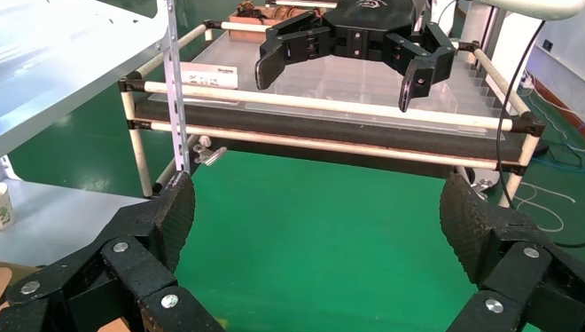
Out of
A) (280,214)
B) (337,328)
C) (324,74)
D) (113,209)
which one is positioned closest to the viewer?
(337,328)

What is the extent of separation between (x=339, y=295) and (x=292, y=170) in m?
0.302

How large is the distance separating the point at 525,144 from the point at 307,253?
24.58 inches

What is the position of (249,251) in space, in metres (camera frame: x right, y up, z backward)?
(-0.067, -0.134, -0.605)

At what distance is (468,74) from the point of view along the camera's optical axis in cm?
131.4

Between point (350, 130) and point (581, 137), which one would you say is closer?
point (350, 130)

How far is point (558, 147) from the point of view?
230.5 centimetres

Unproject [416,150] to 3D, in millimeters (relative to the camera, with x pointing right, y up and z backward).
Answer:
(309, 39, -959)

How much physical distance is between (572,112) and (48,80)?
291.2 cm

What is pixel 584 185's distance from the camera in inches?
78.74

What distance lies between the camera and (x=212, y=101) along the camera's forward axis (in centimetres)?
106.3

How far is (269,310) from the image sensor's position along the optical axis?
0.520m

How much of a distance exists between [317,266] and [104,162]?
1.811m

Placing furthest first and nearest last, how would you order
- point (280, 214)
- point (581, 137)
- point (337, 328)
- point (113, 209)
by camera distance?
point (581, 137) → point (113, 209) → point (280, 214) → point (337, 328)

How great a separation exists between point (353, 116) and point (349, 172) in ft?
0.918

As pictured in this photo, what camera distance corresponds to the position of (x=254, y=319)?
0.507 m

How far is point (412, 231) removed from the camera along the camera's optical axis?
65.3 centimetres

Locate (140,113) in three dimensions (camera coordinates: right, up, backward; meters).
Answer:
(-0.413, 0.144, -1.054)

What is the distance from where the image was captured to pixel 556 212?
1.815 m

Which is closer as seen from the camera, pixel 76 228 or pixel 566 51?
pixel 76 228

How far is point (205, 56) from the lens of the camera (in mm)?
1440

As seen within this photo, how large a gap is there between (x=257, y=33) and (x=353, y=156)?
0.891 m

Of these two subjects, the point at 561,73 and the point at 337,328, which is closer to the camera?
the point at 337,328
